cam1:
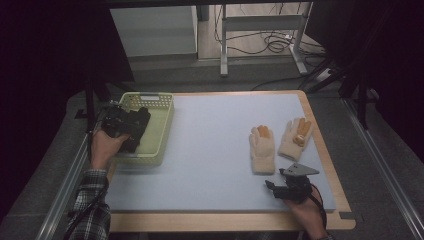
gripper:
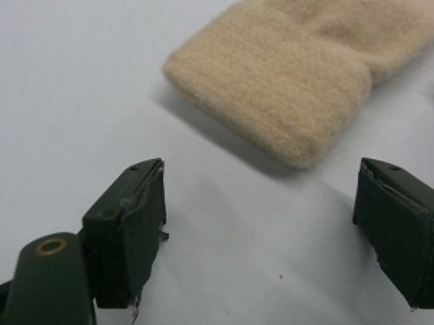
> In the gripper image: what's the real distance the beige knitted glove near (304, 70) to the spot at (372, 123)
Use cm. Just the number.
3.8
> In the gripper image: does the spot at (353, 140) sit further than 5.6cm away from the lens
yes
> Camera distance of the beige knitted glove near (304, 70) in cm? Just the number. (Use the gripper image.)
11.8
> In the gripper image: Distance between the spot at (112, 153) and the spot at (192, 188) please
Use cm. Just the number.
3.6
